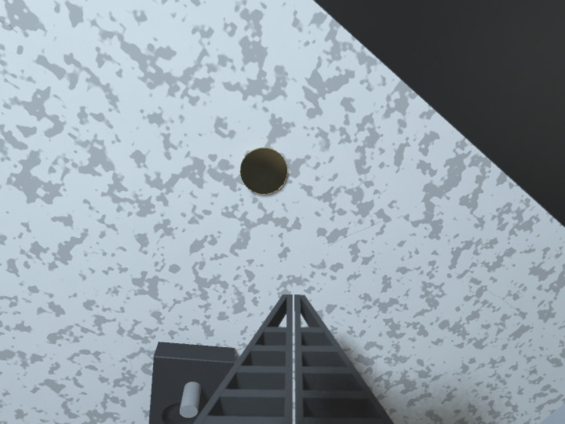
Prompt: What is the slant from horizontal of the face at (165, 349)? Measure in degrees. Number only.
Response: 90

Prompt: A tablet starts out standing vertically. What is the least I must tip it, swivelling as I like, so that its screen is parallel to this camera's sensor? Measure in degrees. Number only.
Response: 67

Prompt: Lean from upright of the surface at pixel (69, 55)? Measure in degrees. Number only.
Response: 90

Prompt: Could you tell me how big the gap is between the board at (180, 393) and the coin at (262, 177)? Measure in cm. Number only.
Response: 10.3

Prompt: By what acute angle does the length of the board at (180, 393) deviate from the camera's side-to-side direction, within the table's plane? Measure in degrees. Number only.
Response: 79

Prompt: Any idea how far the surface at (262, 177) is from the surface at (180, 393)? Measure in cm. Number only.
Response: 14.2

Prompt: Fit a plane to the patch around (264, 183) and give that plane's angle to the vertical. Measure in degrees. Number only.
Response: 90

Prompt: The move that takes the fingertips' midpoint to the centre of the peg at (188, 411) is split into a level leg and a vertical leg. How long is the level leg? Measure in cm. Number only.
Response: 11.1

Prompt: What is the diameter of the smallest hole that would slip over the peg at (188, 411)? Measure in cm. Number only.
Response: 1.0

